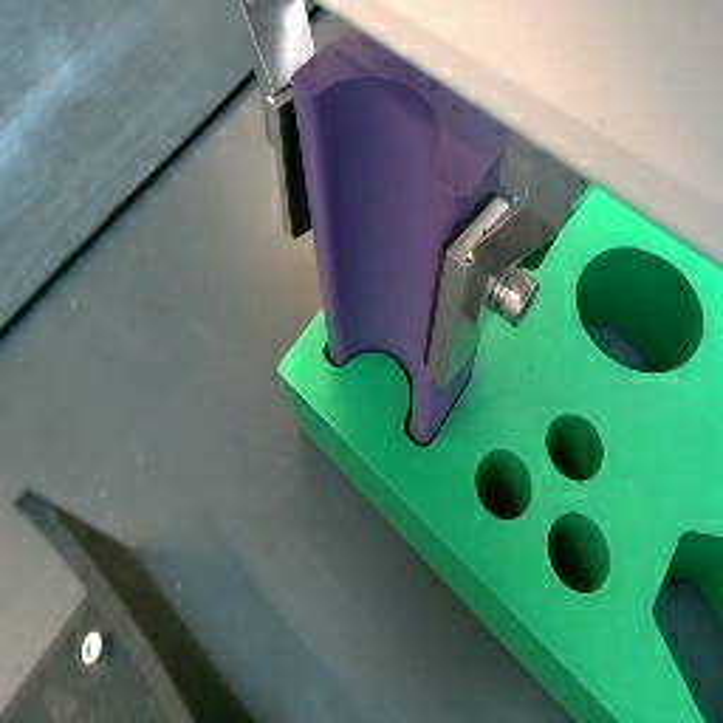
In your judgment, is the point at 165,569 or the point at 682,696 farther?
the point at 165,569

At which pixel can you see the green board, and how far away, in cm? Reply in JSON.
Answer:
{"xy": [605, 427], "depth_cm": 18.6}

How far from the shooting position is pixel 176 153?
355mm

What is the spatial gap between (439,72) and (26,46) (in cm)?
36.5

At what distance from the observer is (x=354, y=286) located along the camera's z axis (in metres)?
0.177

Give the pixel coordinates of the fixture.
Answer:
[117, 636]

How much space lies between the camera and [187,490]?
0.245 meters

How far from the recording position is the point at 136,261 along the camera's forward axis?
0.318 m

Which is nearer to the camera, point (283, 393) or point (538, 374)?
point (538, 374)

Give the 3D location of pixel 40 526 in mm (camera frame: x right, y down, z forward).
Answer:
(-124, 49, 174)

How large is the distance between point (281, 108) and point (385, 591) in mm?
165

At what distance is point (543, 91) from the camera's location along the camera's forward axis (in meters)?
0.067

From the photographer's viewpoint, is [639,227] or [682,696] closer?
[682,696]

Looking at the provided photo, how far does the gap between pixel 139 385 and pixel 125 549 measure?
0.267 ft

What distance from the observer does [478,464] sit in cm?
18.5

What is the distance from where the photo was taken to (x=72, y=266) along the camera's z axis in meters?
0.324

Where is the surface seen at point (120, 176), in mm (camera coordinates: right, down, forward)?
(-179, -106, 335)

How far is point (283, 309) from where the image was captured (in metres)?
0.285

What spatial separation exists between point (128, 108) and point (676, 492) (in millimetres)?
390
